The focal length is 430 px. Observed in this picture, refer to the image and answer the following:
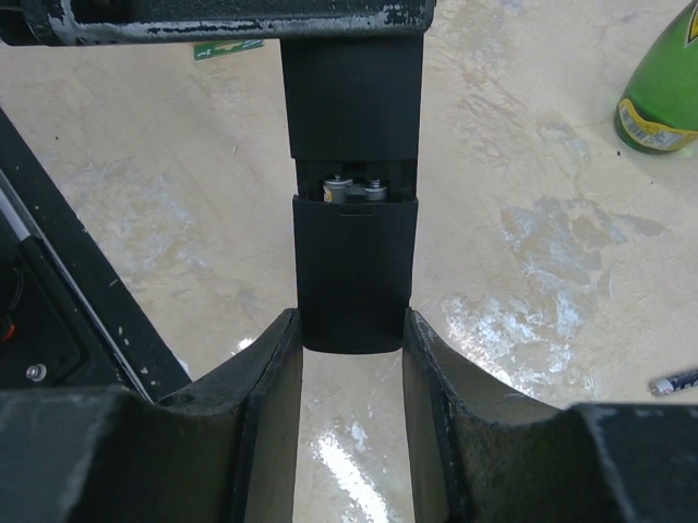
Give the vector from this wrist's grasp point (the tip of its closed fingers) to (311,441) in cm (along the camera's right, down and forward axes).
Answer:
(-3.1, 10.5, 15.3)

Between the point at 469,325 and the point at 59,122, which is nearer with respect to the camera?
the point at 469,325

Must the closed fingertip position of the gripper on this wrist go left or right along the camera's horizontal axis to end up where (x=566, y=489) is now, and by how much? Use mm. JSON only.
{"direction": "right", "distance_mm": 20}

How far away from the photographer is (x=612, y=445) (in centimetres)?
3.2

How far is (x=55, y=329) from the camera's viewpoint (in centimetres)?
33.7

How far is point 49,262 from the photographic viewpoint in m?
0.364

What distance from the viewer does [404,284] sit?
0.460 feet

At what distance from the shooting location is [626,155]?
328 mm

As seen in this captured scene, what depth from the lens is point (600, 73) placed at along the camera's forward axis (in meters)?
0.349

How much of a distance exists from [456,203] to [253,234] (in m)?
0.164

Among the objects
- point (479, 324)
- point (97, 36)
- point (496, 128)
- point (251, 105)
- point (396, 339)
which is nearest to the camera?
point (97, 36)

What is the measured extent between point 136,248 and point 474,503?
36.2 centimetres

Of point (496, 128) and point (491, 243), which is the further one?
point (496, 128)

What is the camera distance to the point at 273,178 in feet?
1.183

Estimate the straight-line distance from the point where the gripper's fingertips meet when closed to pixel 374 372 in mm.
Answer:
170

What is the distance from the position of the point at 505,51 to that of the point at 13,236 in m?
0.457

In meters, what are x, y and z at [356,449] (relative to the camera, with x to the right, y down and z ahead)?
(-0.001, 0.126, 0.297)

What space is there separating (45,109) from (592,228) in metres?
0.502

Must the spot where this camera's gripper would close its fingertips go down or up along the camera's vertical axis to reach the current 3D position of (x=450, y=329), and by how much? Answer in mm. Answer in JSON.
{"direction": "down", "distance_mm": 27}

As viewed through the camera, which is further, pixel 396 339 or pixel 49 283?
pixel 49 283

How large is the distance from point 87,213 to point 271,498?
37.6cm

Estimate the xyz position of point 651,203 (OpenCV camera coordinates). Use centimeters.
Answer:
(21.9, -4.8, 31.6)

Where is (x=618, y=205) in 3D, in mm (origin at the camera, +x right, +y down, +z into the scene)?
(196, -47, 318)

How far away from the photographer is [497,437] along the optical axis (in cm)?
4.6

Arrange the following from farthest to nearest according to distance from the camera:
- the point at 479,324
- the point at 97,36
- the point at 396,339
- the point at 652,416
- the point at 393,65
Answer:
1. the point at 479,324
2. the point at 396,339
3. the point at 393,65
4. the point at 97,36
5. the point at 652,416

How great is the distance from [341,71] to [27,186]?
41.1 cm

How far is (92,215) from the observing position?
0.373m
